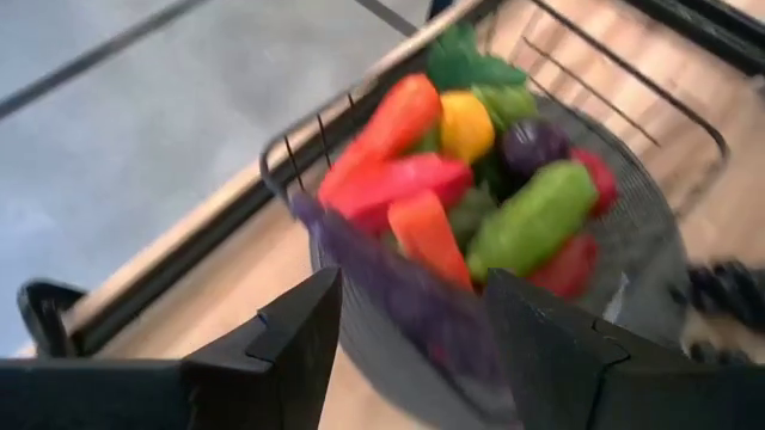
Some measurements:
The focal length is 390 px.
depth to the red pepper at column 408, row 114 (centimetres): 28.1
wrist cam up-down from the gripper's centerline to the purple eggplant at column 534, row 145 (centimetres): up: 0.5
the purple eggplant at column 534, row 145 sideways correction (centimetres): right: 10.9
